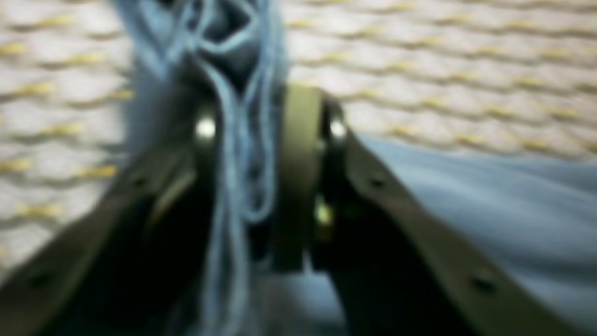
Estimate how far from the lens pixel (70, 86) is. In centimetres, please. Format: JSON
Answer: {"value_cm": 20.1}
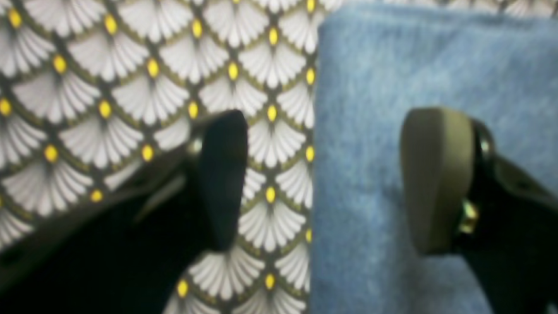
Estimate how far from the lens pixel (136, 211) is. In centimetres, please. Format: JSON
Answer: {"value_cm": 7.5}
